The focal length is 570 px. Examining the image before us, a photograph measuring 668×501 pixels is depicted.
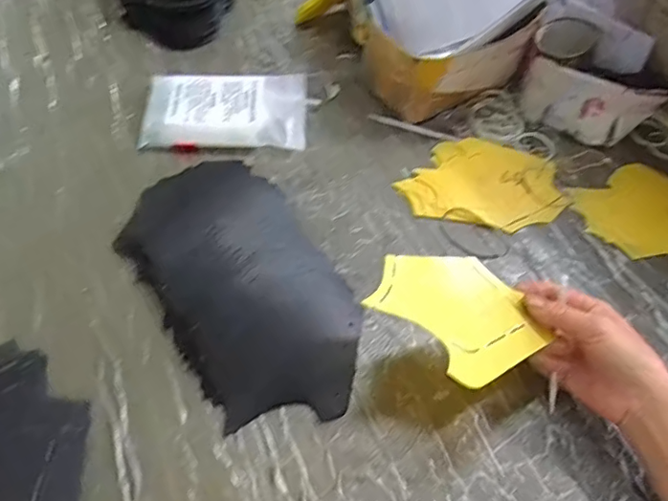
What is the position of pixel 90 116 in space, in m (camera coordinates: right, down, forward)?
(-0.270, -0.149, 0.631)

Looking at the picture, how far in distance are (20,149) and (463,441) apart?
52.2 centimetres

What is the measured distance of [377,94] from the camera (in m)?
0.662

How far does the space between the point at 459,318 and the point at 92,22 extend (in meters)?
0.604

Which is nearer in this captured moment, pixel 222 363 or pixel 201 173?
pixel 222 363

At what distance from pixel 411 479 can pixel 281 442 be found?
0.099 meters

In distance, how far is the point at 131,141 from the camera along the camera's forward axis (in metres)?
0.607

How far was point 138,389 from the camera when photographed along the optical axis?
1.475ft

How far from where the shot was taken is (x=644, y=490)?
0.412 metres

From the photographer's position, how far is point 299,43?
711 mm

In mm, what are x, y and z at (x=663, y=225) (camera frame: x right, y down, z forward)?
(339, -26, 585)

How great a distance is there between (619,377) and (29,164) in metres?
0.572

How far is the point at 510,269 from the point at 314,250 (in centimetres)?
18.4

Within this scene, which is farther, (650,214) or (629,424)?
(650,214)

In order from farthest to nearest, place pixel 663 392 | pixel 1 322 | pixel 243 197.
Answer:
pixel 243 197 > pixel 1 322 > pixel 663 392

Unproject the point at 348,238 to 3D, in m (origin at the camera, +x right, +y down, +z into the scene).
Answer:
(0.014, -0.012, 0.550)

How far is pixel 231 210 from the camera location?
1.783 ft

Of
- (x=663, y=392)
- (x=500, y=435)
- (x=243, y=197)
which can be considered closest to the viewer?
(x=663, y=392)

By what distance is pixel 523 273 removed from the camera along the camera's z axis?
52.5cm

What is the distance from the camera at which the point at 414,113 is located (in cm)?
61.2

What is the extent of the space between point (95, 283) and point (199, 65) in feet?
1.054

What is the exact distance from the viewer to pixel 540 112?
0.635 metres

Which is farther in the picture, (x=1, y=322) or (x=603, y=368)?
(x=1, y=322)
